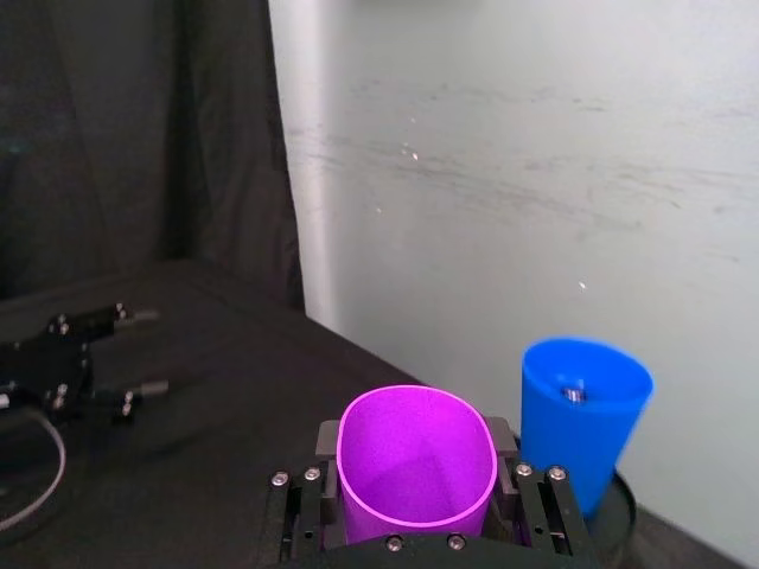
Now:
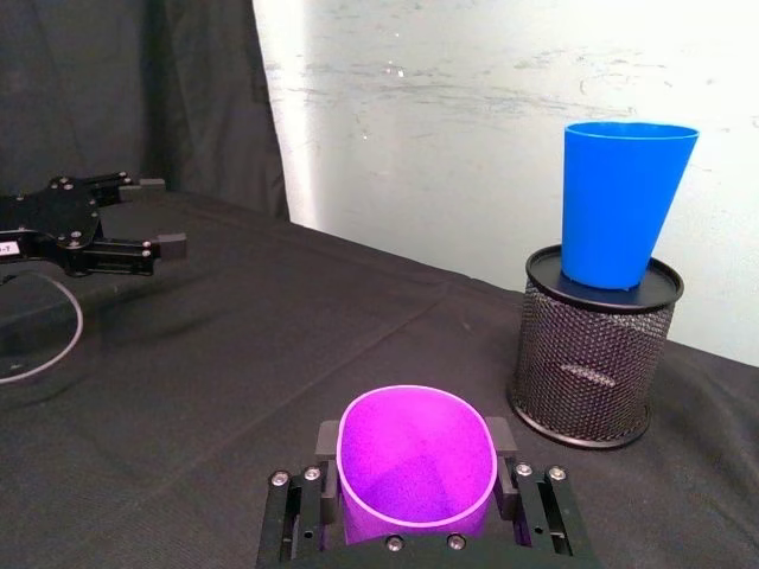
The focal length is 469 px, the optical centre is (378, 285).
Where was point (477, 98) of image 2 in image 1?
[488, 191]
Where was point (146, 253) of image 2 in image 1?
[127, 407]
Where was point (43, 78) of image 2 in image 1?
[73, 158]
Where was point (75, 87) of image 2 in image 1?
[102, 164]
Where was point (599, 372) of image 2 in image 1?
out of view
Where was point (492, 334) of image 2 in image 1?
hidden
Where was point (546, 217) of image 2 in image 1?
[551, 314]
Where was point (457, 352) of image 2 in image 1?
hidden
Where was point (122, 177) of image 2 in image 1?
[118, 310]
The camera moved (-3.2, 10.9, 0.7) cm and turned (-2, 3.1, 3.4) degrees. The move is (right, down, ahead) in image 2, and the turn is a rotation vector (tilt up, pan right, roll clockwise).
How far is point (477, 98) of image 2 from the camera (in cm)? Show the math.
Same point in image 1: (488, 191)
Lens distortion: small
With the camera's turn undone = (488, 191) rotated by (2, -3.1, -3.4) degrees = (456, 169)
Parallax in y = 169 - 98 = 71 px
Pixels from centre = 169 - 285 = -116 px
Depth = (focal length × move down - pixels from centre × move ahead) / parallax = (469 × 10.9 - (-116) × 0.7) / 71 = (5112.1 - (-81.2)) / 71 = 5193.3 / 71 = 73.1 cm
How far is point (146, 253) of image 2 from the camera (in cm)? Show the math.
Same point in image 1: (127, 407)
Lens distortion: small
With the camera's turn undone = (127, 407) rotated by (2, -3.1, -3.4) degrees = (103, 409)
Parallax in y = 409 - 253 = 156 px
Pixels from centre = 409 - 285 = 124 px
Depth = (focal length × move down - pixels from centre × move ahead) / parallax = (469 × 10.9 - 124 × 0.7) / 156 = (5112.1 - 86.8) / 156 = 5025.3 / 156 = 32.2 cm
